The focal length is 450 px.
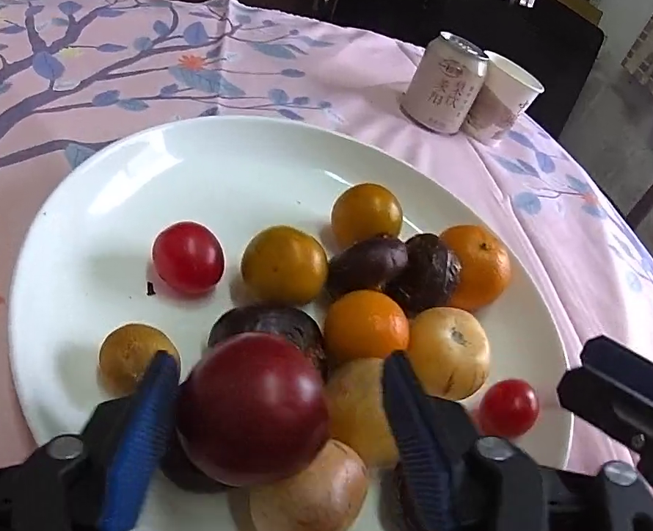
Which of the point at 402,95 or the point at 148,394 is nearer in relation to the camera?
the point at 148,394

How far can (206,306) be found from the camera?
0.631 ft

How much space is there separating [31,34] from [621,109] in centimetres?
168.7

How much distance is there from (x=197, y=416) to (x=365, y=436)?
0.06 m

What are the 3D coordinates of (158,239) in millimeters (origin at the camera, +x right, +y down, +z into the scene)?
(-69, -10, 178)

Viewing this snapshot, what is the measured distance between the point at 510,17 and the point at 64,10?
3.948ft

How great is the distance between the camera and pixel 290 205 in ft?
0.83

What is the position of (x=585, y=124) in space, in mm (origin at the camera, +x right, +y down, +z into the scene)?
(983, -508, 1432)

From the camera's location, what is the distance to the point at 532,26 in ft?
3.76

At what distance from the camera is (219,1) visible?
48.6 cm

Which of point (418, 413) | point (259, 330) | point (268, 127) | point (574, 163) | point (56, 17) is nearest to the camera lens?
point (418, 413)

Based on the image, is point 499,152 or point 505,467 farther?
point 499,152

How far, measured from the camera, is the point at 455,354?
0.599 ft

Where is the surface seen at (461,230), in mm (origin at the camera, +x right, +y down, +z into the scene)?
(72, -18, 234)

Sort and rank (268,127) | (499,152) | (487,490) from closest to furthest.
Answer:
1. (487,490)
2. (268,127)
3. (499,152)

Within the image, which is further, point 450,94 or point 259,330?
point 450,94

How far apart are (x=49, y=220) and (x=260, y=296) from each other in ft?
0.30

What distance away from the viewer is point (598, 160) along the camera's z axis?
141.5cm

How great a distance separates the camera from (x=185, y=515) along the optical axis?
0.416 feet

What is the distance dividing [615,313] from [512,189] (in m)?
0.15

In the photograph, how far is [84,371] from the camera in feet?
0.48

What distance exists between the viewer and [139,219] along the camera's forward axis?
0.656 ft

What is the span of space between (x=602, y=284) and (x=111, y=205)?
36.5cm
